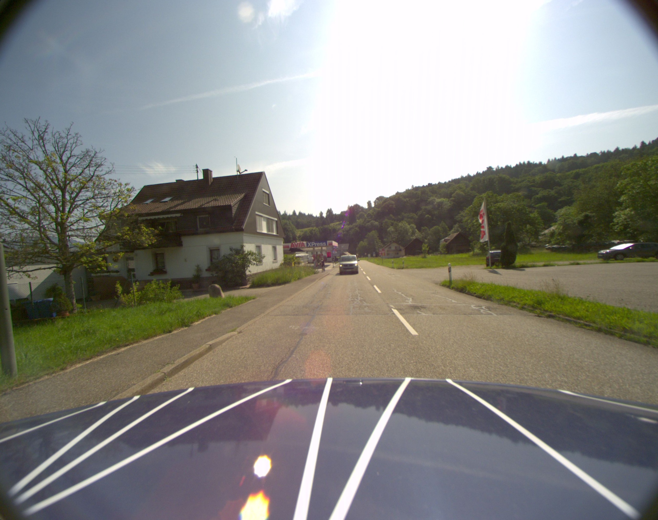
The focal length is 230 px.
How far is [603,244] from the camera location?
1321 inches

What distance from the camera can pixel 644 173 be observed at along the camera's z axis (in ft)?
102

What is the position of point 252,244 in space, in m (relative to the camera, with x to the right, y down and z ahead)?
(-6.60, -1.53, 19.63)

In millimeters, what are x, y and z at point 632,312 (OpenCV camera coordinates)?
(7438, 1237, 5691)

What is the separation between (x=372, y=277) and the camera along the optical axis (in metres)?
18.6

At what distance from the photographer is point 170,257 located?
63.1 feet

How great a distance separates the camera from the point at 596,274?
38.1 feet

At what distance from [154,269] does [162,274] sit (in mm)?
1159

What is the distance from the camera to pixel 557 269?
15.5m

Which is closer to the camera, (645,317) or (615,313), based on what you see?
(645,317)

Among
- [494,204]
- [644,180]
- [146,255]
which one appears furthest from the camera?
[494,204]

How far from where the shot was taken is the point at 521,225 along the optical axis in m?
59.8

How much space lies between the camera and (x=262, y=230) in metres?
21.6

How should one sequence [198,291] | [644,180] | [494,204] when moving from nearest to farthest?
[198,291] → [644,180] → [494,204]

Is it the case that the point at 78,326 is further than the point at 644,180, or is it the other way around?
the point at 644,180

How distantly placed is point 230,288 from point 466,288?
15812 mm

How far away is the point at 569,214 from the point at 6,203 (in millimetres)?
73719

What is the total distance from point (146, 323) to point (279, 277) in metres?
10.3

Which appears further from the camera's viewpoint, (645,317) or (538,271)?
(538,271)

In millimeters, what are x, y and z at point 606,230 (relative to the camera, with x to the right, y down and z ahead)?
(46764, -5398, 39071)

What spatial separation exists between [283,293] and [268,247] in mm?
12093

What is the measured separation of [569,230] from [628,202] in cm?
691

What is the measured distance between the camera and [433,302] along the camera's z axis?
347 inches
